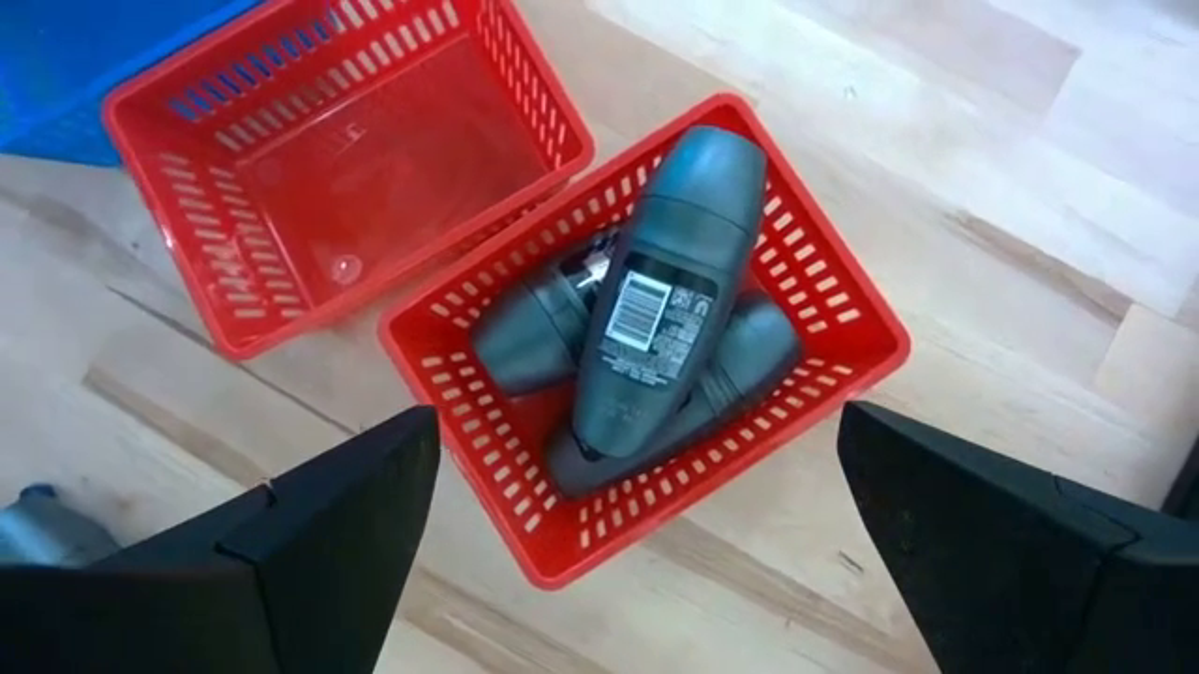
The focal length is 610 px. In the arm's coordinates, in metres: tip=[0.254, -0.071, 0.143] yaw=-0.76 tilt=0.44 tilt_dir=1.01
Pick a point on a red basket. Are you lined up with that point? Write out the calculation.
Red basket: pixel (356, 130)
Going straight down, the gripper lands at: (655, 415)
Gap right in the image ≈ -0.133 m
Gap up in the image ≈ 0.124 m
Image right, in the arm's axes = (cos(yaw), sin(yaw)) = (cos(-0.76), sin(-0.76)) = (0.725, -0.689)
Image up, in the arm's axes = (-sin(yaw), cos(yaw)) = (0.689, 0.725)
Move = gap right × image right + gap up × image up = -0.133 × (0.725, -0.689) + 0.124 × (0.689, 0.725) = (-0.011, 0.182) m
Goal = tip + move = (0.254, -0.071) + (-0.011, 0.182) = (0.243, 0.111) m
Length of the move = √((-0.011)² + 0.182²) = 0.182 m
Lined up (within 0.02 m)? 0.182 ≥ 0.02, so no
